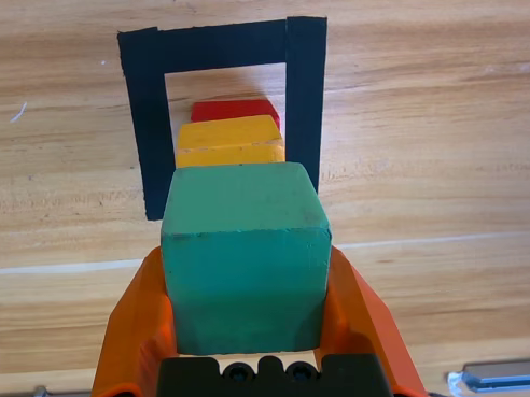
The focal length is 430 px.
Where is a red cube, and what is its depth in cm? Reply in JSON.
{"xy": [235, 109], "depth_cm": 21.2}
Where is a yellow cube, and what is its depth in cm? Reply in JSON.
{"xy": [231, 140], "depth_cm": 16.1}
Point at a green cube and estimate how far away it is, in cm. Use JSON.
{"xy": [243, 256], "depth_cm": 10.6}
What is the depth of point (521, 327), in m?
0.305
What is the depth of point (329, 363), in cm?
8.1
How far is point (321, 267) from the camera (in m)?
0.108
